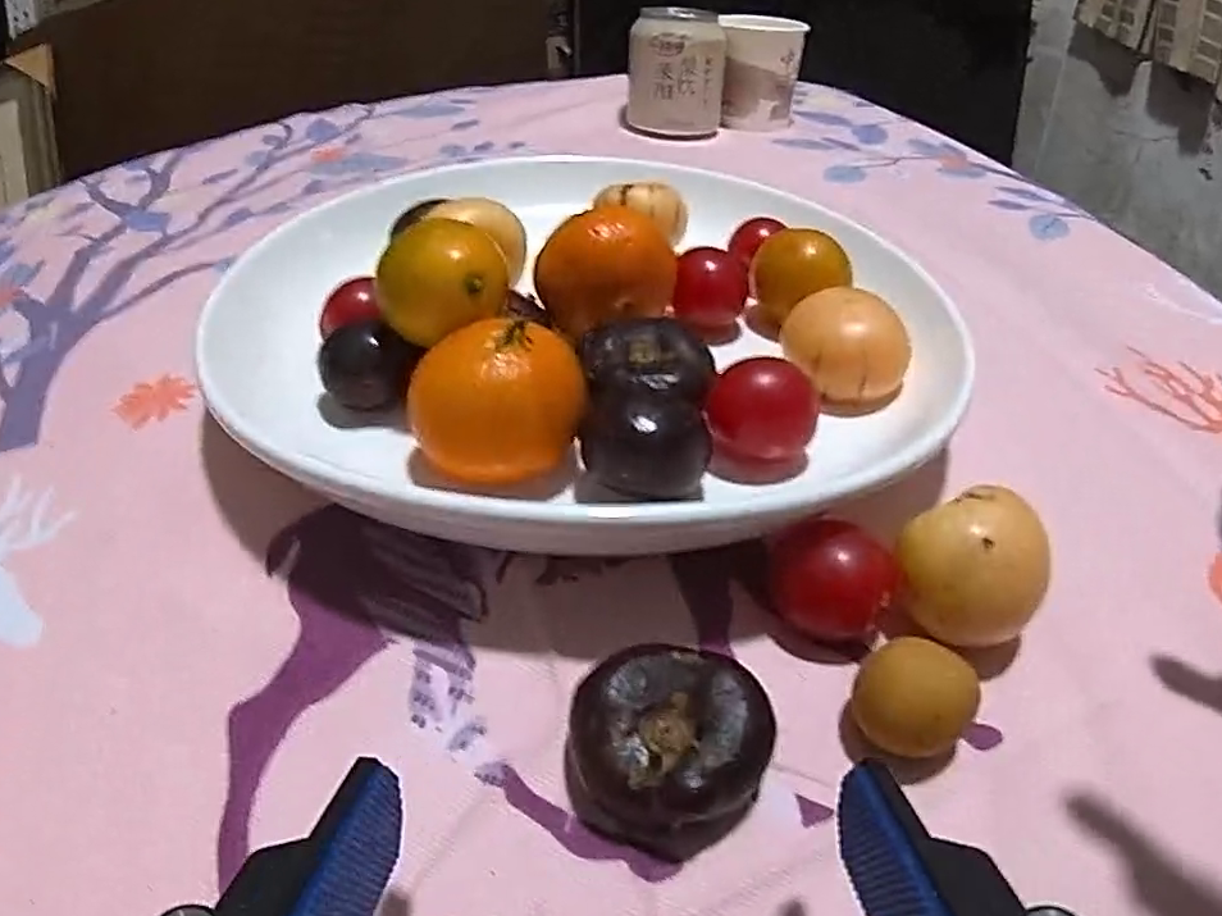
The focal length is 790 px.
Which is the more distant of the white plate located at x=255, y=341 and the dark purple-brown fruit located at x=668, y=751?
white plate

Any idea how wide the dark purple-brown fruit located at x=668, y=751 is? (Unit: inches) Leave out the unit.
1.5

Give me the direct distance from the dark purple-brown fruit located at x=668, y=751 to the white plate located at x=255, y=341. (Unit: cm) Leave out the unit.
18.9

